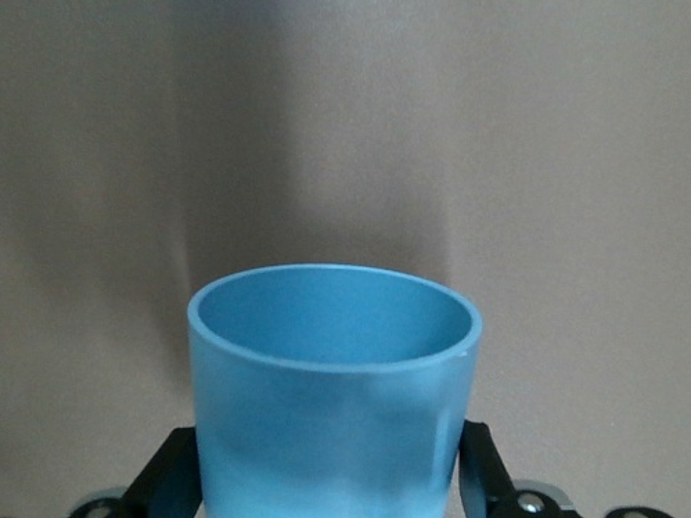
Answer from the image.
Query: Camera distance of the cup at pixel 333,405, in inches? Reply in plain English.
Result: The cup at pixel 333,405 appears at a camera distance of 4.6 in.
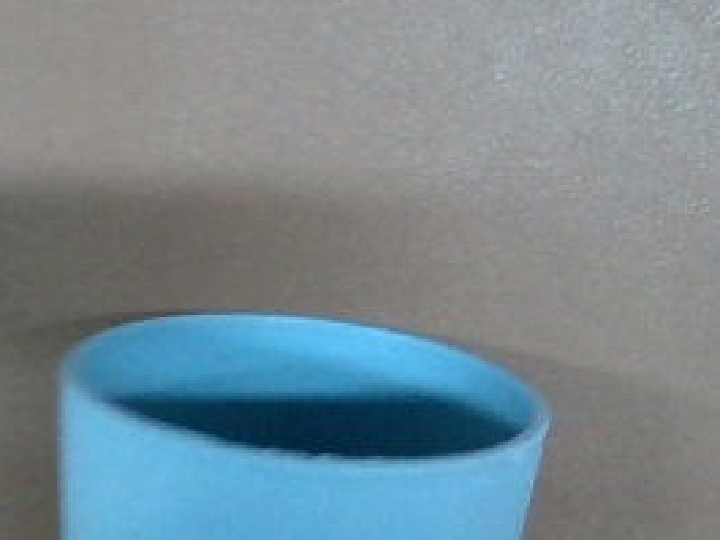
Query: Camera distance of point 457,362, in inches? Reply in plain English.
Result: Point 457,362 appears at a camera distance of 7.9 in.
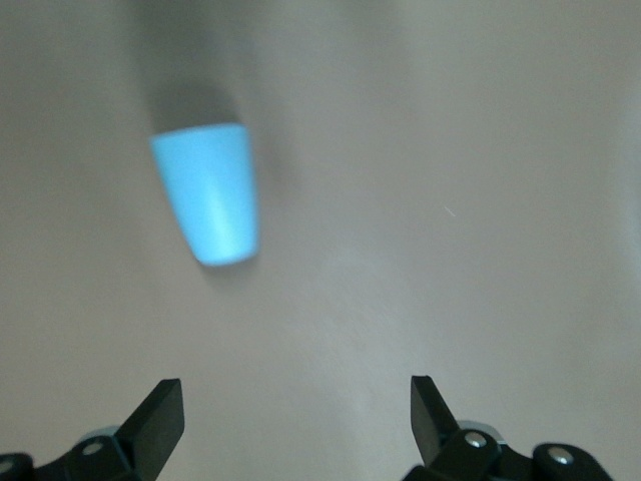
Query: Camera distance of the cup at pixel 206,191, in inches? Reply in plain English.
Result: The cup at pixel 206,191 appears at a camera distance of 11.5 in.
